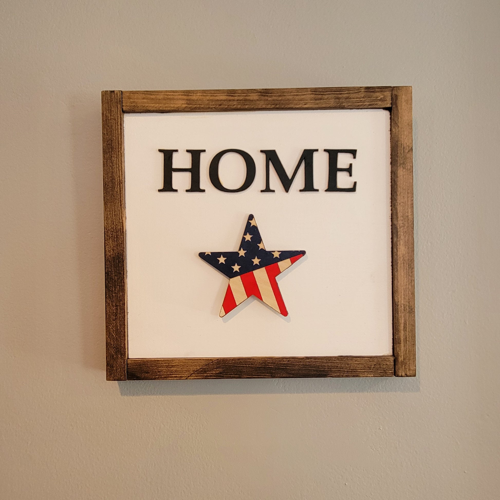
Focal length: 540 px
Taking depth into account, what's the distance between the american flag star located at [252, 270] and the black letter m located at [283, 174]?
9.7 centimeters.

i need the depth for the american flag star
51.2 centimeters.

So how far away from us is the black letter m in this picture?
51.7 centimeters.

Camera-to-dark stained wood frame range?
51.2 centimeters.

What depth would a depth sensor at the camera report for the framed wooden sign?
51.6 centimeters.

